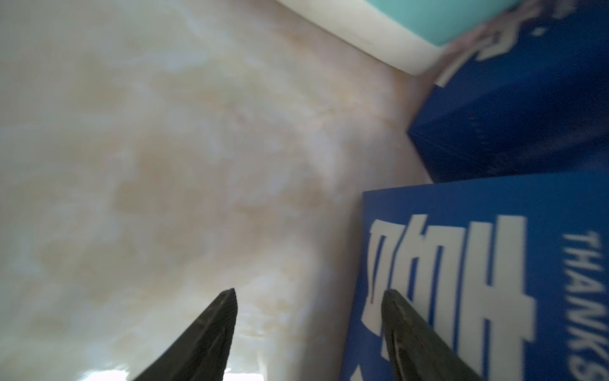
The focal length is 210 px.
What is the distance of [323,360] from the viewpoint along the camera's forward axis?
146mm

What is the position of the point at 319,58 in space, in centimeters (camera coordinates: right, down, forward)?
(1.0, -8.5, 15.4)

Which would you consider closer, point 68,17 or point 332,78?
point 68,17

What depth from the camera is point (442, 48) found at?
0.546 ft

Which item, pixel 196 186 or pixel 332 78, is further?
pixel 332 78

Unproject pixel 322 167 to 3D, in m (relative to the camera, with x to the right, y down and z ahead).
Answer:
(0.011, -0.011, 0.152)

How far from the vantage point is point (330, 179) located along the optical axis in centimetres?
15.5

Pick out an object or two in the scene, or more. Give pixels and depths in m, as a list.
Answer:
- takeout bag (494, 263): 0.071 m

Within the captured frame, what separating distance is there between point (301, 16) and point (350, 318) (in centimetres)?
20.4

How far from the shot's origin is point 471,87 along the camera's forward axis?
6.24 inches

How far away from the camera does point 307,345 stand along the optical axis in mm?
142

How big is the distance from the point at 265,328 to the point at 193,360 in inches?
2.92

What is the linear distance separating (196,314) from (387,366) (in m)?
0.097

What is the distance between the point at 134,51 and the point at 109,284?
0.105 metres

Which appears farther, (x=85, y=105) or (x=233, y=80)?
(x=233, y=80)

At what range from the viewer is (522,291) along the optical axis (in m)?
0.062

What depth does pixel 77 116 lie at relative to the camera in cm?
9.5

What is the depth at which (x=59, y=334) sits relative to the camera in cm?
8.9
